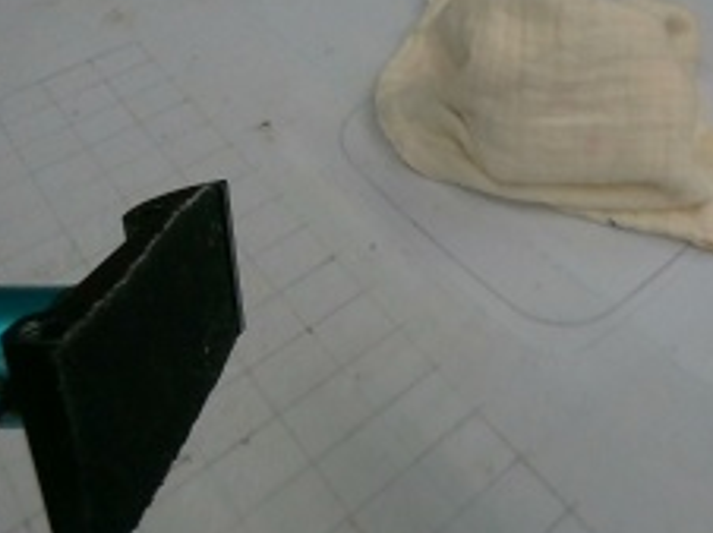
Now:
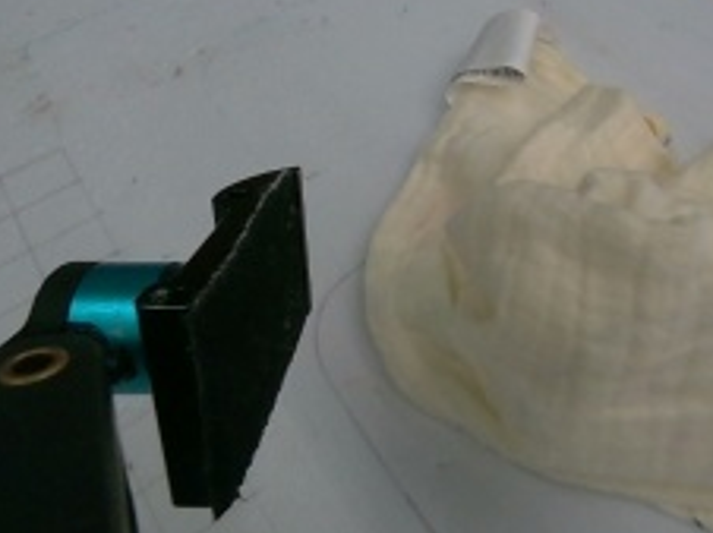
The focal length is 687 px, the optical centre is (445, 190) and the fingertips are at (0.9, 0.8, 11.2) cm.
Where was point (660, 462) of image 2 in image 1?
[581, 159]
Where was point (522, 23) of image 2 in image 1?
out of view
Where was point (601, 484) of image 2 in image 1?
[547, 193]
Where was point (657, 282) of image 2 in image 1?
[568, 22]
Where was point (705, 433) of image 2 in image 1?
[608, 137]
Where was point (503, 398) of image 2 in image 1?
[477, 128]
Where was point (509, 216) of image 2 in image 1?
out of view
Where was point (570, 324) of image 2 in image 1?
[516, 54]
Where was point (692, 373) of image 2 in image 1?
[597, 94]
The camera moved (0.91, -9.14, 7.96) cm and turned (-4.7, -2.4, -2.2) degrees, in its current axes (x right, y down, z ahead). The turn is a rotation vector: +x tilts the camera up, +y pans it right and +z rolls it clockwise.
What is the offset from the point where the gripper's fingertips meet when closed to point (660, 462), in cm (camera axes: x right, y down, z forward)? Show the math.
In image 1: (581, 159)
Lens distortion: small
Corrected for the turn = (581, 159) rotated by (4.7, 2.4, 2.2) degrees = (614, 108)
Parallax in y = 108 - 462 = -354 px
Pixels from centre = 108 - 190 = -82 px
Depth = (focal length * move down - pixels from centre * move ahead) / parallax = (687 * (-9.14) - (-82) * 7.96) / (-354) = (-6279.18 - (-652.72)) / (-354) = -5626.46 / (-354) = 15.9 cm
Right of the camera = (x - centre x) * depth / focal length = (660 - 445) * 15.9 / 687 = 5.0 cm
Down from the camera = (y - centre y) * depth / focal length = (462 - 190) * 15.9 / 687 = 6.3 cm
From the fingertips = (right, down, depth) - fingertips = (5.0, 6.3, 15.9) - (0.9, 0.8, 11.2) = (4.1, 5.5, 4.7) cm
Is that point where the fingertips would close? no
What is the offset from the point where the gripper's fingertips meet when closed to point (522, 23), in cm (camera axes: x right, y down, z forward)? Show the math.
In image 1: out of view, so can't triangulate
Depth ≈ 26.6 cm
Right of the camera = (x - centre x) * depth / focal length = (522 - 445) * 26.6 / 687 = 3.0 cm
Down from the camera = (y - centre y) * depth / focal length = (23 - 190) * 26.6 / 687 = -6.5 cm
From the fingertips = (right, down, depth) - fingertips = (3.0, -6.5, 26.6) - (0.9, 0.8, 11.2) = (2.1, -7.3, 15.4) cm
Is that point where the fingertips would close? no
